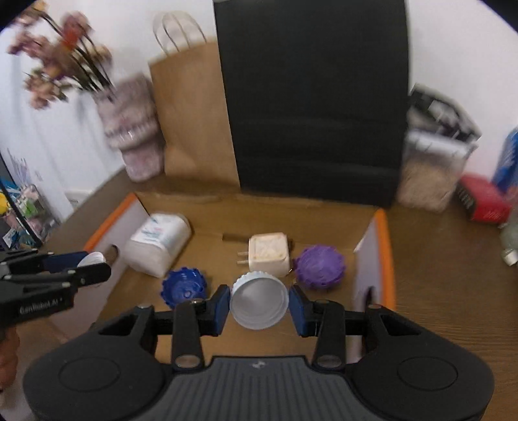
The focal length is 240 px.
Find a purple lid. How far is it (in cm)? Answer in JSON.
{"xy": [320, 266], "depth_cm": 24.8}
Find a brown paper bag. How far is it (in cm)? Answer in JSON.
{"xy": [187, 79], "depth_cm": 34.8}
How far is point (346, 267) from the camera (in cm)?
26.5
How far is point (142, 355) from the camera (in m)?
0.054
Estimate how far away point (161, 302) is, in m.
0.264
